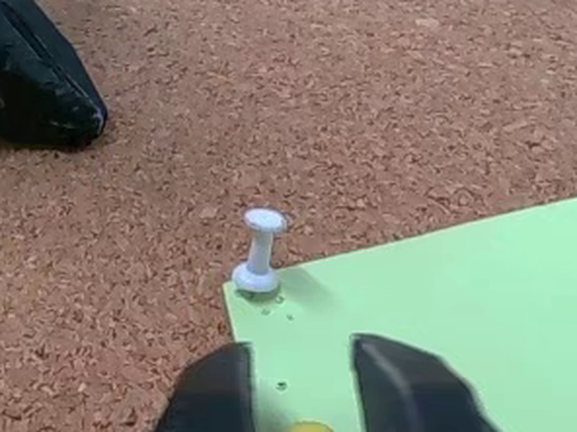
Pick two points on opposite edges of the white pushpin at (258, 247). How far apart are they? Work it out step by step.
True size ≈ 1.4 cm
Opposite edges: (253, 293), (264, 208)
Size in pixels = sqrt((264 - 253)^2 + (293 - 208)^2) = 86 px
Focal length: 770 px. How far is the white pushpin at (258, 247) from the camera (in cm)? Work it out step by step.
Depth = focal length * true size / size in pixels = 770 * 1.4 / 86 = 12.5 cm
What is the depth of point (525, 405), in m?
0.109
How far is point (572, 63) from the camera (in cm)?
17.2
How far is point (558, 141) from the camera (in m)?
0.153
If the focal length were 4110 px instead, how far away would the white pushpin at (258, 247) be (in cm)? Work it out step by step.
Depth = focal length * true size / size in pixels = 4110 * 1.4 / 86 = 66.9 cm
